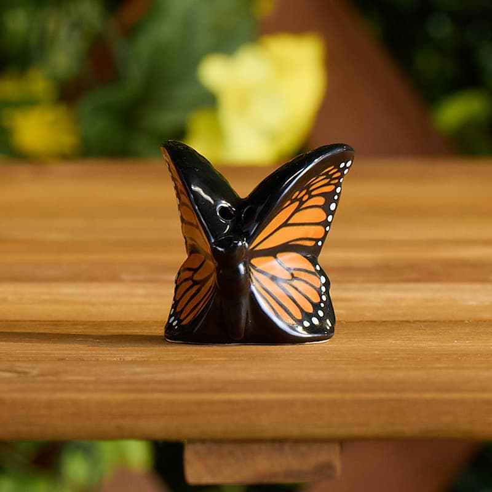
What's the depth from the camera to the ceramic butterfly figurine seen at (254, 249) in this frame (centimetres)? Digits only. 44.2
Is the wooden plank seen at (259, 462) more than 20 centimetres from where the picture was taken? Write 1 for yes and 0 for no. 1
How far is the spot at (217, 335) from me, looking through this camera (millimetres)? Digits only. 445
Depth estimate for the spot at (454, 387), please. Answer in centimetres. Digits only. 40.0
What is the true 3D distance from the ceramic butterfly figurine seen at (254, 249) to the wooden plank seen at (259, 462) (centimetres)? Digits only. 7.5
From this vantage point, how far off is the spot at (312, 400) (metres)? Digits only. 0.394
